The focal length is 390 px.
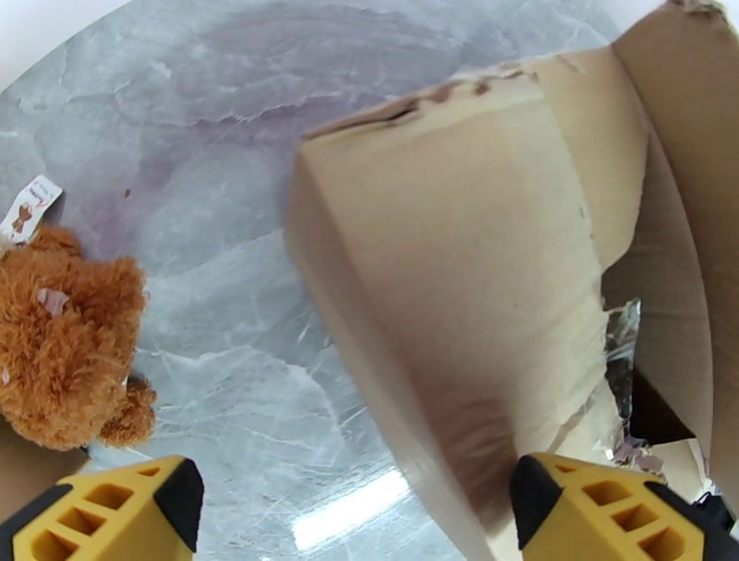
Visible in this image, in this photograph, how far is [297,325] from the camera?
234 millimetres

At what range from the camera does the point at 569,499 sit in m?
0.063

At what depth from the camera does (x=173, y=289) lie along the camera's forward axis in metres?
0.217

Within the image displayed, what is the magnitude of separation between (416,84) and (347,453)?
26.3 centimetres

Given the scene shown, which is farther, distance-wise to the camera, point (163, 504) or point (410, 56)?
point (410, 56)

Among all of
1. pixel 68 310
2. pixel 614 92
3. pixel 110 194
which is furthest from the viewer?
pixel 110 194

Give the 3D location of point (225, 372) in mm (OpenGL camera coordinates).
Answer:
(-82, -51, -224)

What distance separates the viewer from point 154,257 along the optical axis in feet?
0.702

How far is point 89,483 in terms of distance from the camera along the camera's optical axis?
0.206 ft

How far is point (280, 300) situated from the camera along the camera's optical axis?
232 millimetres

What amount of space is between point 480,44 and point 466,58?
28 millimetres

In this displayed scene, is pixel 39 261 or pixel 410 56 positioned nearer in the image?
pixel 39 261

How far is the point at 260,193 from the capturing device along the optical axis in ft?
0.752

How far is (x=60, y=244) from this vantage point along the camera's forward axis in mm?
181

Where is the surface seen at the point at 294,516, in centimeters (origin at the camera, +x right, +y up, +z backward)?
(-4.6, -15.8, -23.2)

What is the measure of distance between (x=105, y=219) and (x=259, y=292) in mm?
116

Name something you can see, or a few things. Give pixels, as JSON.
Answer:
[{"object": "box wall", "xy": [463, 305]}]

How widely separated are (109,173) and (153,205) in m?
0.044
